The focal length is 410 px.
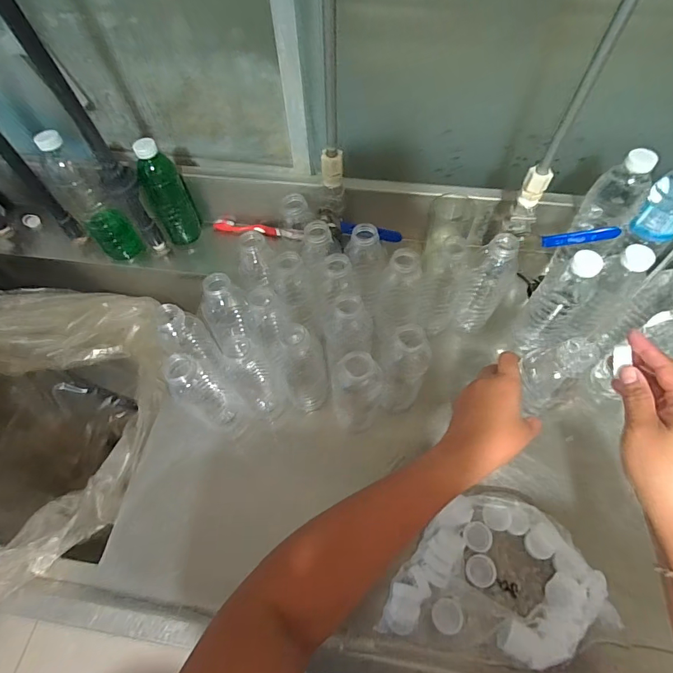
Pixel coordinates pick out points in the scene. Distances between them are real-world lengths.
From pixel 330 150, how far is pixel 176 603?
554 mm

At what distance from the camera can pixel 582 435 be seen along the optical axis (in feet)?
1.696

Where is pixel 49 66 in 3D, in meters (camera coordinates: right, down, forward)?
(-0.322, -0.304, 0.459)

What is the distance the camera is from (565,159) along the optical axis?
0.619 m

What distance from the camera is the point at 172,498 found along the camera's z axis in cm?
51.3

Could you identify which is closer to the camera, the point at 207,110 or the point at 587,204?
the point at 587,204

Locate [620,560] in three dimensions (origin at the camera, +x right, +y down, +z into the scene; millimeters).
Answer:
(321, 253, 463)

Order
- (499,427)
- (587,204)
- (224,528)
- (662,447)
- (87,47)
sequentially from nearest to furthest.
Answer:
(662,447) < (499,427) < (224,528) < (587,204) < (87,47)

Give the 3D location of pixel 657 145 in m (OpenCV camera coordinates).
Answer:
(0.474, -0.283, 0.604)

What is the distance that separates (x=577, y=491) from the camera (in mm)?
499

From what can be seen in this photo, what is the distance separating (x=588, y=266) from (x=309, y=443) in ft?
1.312

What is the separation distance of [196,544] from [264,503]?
0.092m

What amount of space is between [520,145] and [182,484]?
691mm

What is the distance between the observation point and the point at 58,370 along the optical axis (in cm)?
75.8

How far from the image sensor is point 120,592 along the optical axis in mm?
457

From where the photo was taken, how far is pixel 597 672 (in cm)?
41.6

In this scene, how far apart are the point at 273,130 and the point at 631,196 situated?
550 millimetres

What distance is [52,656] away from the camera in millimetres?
1221

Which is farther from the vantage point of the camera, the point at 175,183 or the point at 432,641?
the point at 175,183

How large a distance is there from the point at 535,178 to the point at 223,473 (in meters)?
0.533

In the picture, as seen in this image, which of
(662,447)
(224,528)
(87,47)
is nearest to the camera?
(662,447)

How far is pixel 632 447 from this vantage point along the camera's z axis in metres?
0.321
